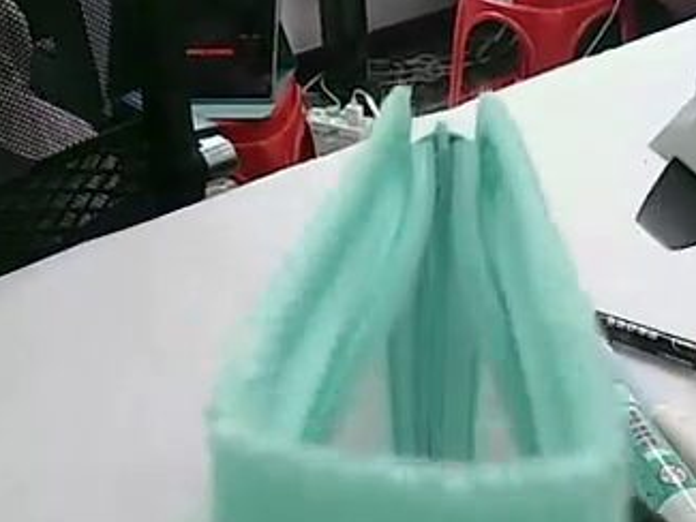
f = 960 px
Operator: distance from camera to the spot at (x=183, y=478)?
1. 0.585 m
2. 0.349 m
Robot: 2
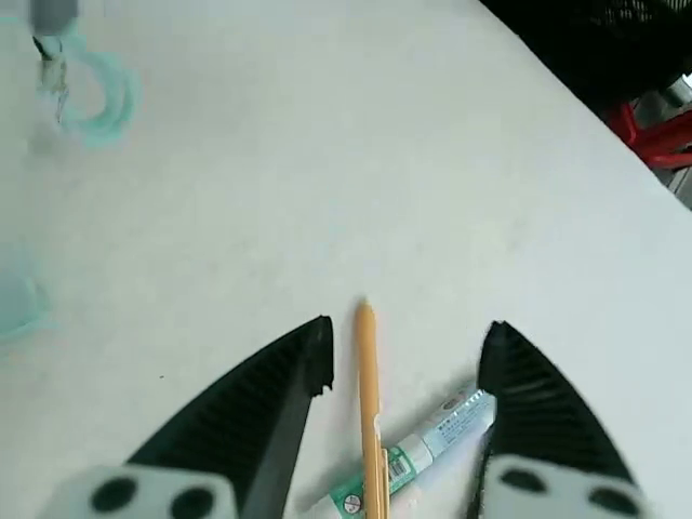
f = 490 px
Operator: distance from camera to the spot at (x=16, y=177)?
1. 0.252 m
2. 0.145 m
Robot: 1
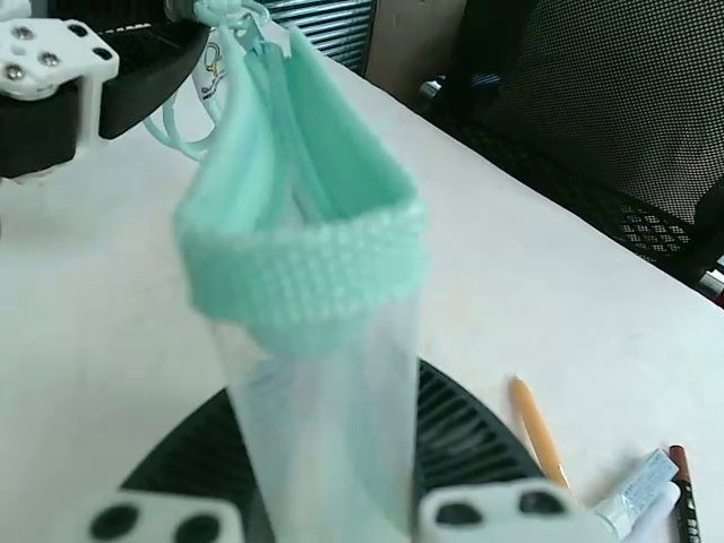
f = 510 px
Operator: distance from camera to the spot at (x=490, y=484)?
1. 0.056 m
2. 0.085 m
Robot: 2
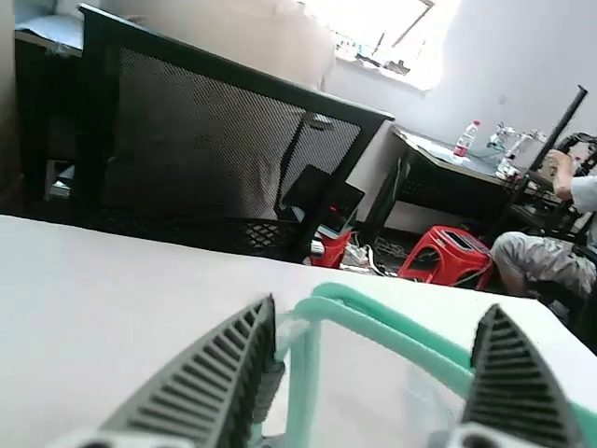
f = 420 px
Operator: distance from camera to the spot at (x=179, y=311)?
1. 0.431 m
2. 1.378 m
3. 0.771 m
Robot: 1
